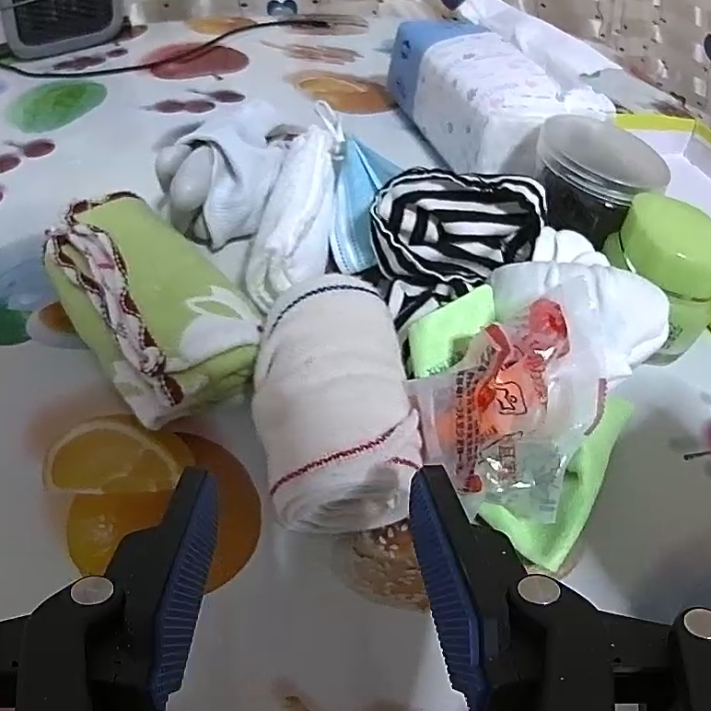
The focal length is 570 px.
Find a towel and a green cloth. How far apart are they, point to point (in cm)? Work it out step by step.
Towel: pixel (151, 305), depth ≈ 19.0 cm
Green cloth: pixel (442, 334), depth ≈ 18.6 cm
Offset in the image plane ≈ 9.9 cm
Depth offset = 19.0 - 18.6 = 0.4 cm
Distance = √(offset in the image plane² + depth offset²) = √(9.9² + 0.4²) = 9.9 cm
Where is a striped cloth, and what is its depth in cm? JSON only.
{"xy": [442, 230], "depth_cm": 21.4}
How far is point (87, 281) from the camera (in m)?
0.197
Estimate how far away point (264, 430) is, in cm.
16.2
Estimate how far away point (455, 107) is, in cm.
28.4
